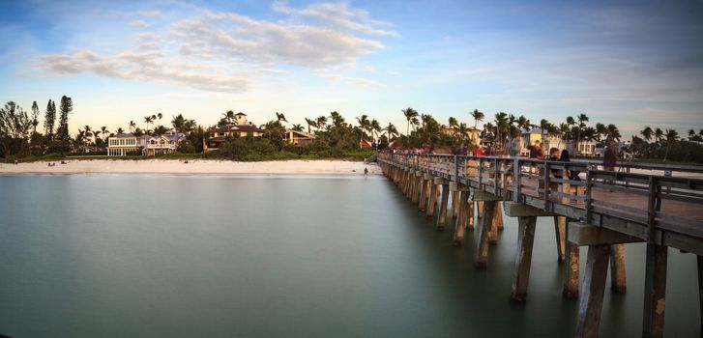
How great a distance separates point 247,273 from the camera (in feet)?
50.9

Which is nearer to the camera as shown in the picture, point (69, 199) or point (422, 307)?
point (422, 307)

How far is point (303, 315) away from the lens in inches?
452

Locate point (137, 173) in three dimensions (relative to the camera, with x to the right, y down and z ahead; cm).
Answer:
(-3051, 62, 6712)

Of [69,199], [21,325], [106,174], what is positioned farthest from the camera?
[106,174]

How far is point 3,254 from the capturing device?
18891mm

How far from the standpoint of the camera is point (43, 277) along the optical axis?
611 inches

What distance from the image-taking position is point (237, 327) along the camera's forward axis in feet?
35.2

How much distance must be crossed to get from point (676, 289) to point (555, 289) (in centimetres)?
321

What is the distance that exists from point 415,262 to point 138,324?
9123 mm

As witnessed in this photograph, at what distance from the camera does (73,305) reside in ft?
41.4

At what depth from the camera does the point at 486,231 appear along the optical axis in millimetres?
13305

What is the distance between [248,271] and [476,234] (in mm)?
9665

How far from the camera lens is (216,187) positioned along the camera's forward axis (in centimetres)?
4569

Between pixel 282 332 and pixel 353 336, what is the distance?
1.58 meters

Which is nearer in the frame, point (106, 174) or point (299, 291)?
point (299, 291)

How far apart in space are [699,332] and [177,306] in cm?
1193

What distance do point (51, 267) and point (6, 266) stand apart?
5.69 feet

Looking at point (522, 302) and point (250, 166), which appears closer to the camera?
point (522, 302)

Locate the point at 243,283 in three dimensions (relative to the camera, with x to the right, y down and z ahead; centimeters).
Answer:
(-331, 350, 1438)

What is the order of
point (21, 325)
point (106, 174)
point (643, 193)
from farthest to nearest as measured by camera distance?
point (106, 174) → point (21, 325) → point (643, 193)

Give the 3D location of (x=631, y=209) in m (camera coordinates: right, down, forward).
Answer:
(4.08, 0.58, 6.84)

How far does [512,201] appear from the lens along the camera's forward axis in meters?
11.3
